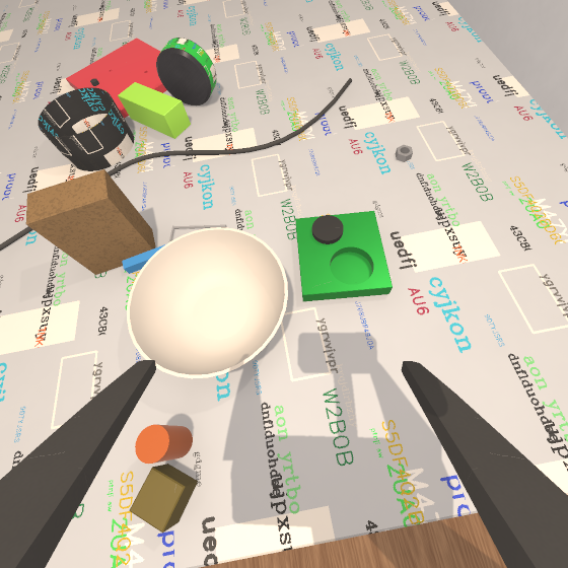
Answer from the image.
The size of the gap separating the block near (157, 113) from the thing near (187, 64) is 2.0 cm.
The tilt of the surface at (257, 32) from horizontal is 0 degrees.
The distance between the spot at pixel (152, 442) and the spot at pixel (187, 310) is 13.8 cm.
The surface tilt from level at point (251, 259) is 55 degrees.
